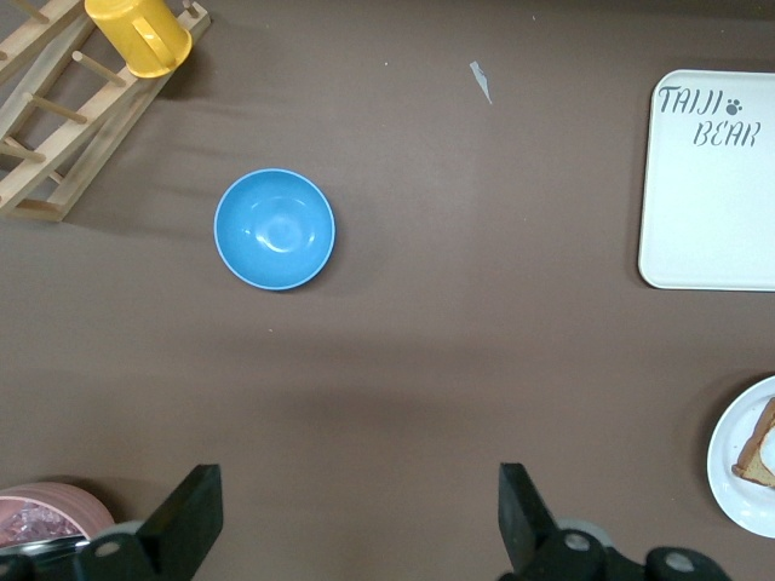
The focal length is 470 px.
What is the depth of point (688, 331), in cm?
59.9
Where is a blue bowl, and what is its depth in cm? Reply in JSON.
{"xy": [275, 229], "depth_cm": 55.9}
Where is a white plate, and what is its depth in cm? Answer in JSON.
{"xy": [709, 193], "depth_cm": 57.9}
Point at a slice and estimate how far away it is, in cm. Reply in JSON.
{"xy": [755, 466], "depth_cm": 59.5}
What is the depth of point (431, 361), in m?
0.593
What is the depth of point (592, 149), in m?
0.571
